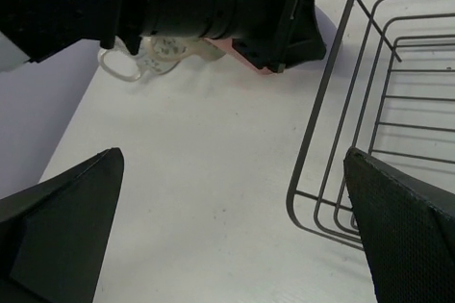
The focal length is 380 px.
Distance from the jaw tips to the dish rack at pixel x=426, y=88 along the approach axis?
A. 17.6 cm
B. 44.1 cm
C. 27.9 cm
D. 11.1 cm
A

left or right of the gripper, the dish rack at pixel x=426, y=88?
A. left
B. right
B

